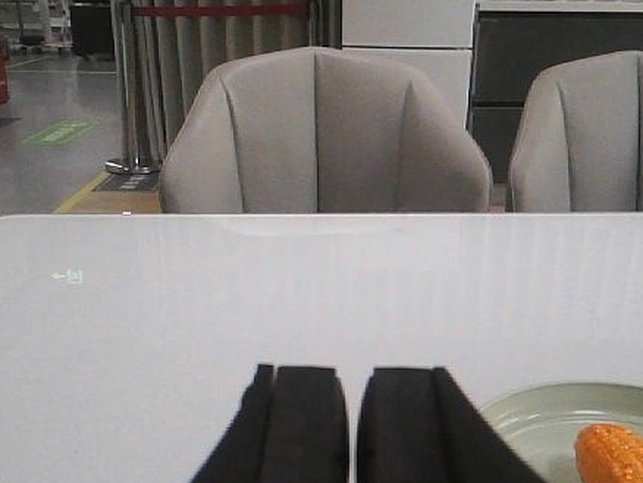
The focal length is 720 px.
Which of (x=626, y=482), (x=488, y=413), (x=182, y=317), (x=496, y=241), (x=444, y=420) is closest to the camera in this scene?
(x=444, y=420)

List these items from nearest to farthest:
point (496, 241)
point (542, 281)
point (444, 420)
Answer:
1. point (444, 420)
2. point (542, 281)
3. point (496, 241)

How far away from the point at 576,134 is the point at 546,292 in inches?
22.88

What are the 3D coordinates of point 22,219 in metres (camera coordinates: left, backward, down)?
(0.335, -0.832, -0.025)

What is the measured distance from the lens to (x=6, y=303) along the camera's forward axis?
64.0 cm

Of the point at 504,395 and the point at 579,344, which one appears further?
the point at 579,344

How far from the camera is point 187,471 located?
419 mm

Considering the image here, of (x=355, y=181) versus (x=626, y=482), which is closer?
(x=626, y=482)

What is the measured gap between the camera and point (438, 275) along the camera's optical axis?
694 millimetres

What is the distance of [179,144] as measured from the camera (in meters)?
1.053

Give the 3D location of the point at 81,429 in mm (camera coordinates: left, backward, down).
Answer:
(150, -460, 118)

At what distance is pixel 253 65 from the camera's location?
114.0 centimetres

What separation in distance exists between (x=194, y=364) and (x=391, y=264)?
0.256 meters

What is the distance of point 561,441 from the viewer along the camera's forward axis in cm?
42.2

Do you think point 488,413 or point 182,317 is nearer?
point 488,413

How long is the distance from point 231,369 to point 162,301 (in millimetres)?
139

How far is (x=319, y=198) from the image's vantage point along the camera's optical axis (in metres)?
1.170

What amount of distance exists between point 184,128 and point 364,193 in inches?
11.59

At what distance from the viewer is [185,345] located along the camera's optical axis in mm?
564

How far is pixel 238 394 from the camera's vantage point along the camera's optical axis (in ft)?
1.634

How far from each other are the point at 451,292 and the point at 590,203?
0.613m

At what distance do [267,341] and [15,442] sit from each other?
191mm

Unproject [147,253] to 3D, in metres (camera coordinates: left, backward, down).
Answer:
(0.177, -0.745, 0.012)
